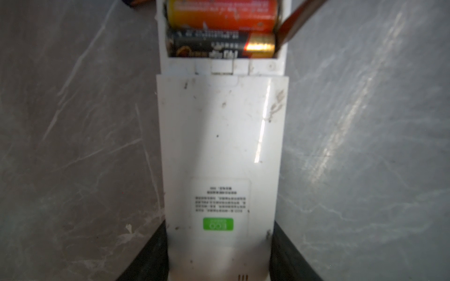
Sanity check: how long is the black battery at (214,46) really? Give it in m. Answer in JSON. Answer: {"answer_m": 0.044}
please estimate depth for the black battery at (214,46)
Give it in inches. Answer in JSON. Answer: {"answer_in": 2.5}
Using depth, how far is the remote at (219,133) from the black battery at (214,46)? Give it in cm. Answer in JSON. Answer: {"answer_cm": 3.3}
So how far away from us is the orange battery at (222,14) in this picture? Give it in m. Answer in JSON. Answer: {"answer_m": 0.061}
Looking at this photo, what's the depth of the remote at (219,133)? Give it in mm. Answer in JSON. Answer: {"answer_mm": 68}
